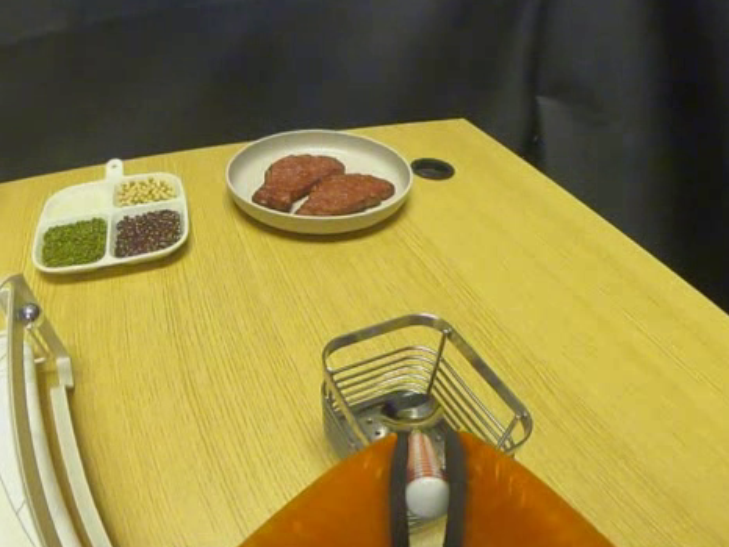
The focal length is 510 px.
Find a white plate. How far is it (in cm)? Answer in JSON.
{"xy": [369, 155], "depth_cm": 53.7}
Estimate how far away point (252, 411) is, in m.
0.27
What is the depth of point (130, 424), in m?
0.24
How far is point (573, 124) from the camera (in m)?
0.94
